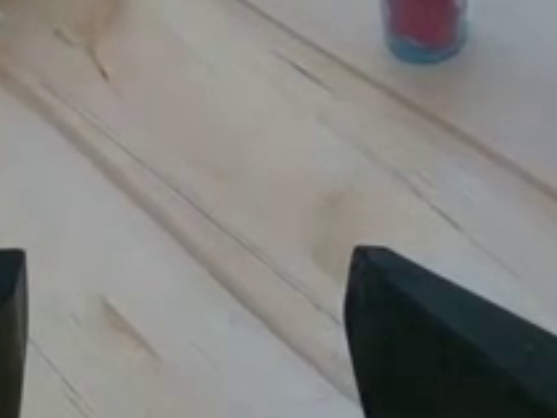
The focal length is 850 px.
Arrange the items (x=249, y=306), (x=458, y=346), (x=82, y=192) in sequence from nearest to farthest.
1. (x=458, y=346)
2. (x=249, y=306)
3. (x=82, y=192)

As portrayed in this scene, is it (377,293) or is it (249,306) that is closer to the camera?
(377,293)

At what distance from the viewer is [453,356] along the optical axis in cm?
8.4

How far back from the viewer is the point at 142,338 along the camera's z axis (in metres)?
0.222

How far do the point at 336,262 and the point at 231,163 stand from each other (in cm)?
4.2

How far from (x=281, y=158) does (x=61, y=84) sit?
7.8 centimetres

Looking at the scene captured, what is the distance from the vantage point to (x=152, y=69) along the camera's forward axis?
264mm

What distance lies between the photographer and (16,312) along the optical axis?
3.64 inches

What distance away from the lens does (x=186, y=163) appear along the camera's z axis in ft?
0.806

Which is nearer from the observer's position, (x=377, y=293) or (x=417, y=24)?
(x=377, y=293)

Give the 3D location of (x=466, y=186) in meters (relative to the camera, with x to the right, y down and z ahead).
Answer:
(0.047, -0.006, 0.231)

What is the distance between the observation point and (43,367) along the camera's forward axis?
22.1cm

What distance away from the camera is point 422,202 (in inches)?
9.09

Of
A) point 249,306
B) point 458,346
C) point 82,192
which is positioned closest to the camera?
point 458,346

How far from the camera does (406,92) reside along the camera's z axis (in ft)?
0.811

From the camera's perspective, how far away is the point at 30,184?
249mm

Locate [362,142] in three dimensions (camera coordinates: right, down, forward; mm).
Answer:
(22, -19, 241)

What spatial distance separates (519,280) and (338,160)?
0.179 ft

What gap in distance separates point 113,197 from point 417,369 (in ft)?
0.540

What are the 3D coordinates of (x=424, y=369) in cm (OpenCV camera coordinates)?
(1.4, 1.6, 9.0)

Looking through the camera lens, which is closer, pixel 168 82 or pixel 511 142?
pixel 511 142

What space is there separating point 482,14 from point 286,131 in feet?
0.219

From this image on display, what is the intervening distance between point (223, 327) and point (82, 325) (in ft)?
0.125
